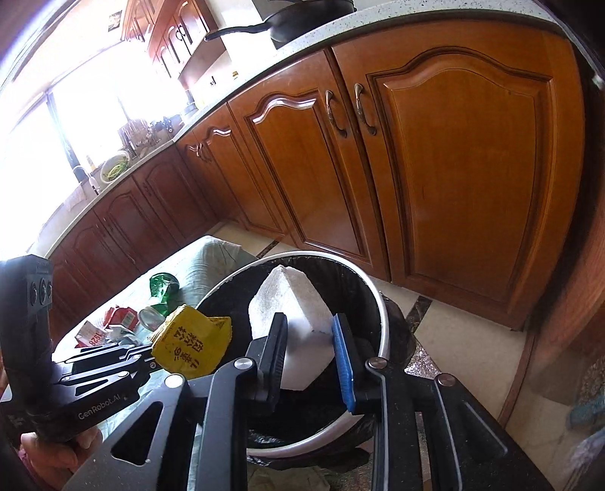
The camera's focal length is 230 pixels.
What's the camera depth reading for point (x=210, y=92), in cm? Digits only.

143.9

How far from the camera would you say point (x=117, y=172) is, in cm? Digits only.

122.5

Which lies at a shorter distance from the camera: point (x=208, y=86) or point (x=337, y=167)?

point (x=337, y=167)

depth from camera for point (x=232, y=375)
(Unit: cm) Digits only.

7.0

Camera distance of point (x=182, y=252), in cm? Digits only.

42.3

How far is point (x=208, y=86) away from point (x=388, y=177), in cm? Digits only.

186.5

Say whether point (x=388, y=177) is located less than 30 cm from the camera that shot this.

No

